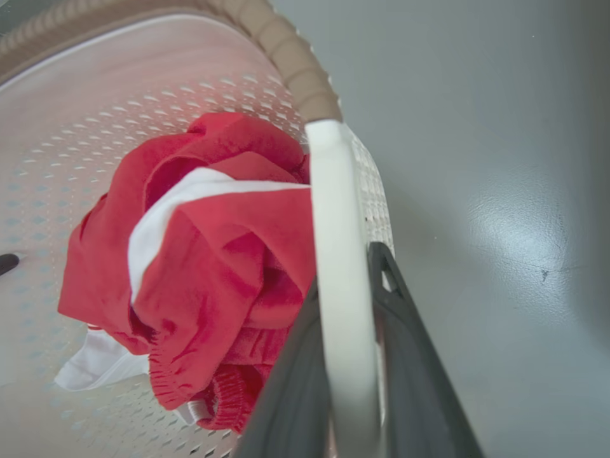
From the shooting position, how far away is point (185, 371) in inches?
6.75

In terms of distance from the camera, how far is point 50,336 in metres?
0.25

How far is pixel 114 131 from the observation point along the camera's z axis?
0.22 m

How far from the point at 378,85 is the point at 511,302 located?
287 mm

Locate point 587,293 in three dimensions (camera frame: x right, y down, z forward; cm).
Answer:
(27.6, 6.4, 27.0)

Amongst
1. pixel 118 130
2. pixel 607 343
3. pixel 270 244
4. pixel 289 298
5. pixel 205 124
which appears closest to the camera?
pixel 270 244

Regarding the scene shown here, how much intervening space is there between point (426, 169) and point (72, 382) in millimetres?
367

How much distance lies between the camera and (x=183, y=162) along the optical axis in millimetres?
148

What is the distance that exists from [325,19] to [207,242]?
387 millimetres

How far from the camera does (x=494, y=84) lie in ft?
1.00

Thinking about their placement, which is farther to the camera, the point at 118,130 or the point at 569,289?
the point at 569,289

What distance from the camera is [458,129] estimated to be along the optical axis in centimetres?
32.2

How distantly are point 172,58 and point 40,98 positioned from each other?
3.48 inches

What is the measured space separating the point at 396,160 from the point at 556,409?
1.018 feet

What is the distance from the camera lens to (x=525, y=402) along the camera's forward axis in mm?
295

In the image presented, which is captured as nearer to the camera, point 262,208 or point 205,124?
point 262,208

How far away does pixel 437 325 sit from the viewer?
337 millimetres

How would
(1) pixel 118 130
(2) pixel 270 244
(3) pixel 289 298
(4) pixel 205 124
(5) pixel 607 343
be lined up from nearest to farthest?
(2) pixel 270 244, (3) pixel 289 298, (4) pixel 205 124, (1) pixel 118 130, (5) pixel 607 343

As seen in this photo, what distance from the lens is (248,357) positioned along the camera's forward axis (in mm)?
164

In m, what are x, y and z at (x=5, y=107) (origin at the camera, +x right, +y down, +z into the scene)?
(-0.165, -0.067, 0.184)

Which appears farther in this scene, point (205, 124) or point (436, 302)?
point (436, 302)

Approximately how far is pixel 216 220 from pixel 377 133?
11.59 inches

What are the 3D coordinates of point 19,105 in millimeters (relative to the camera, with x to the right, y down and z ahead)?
(-159, -69, 186)
